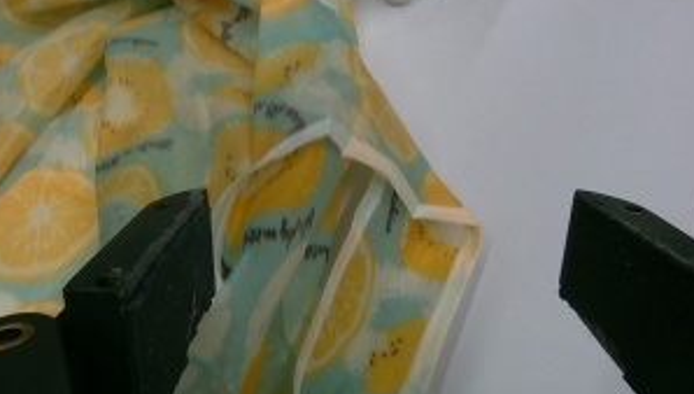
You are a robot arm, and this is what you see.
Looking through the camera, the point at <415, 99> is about 23 centimeters away.
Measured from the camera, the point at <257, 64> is 17 centimeters away.
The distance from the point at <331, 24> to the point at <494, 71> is 10 centimeters.
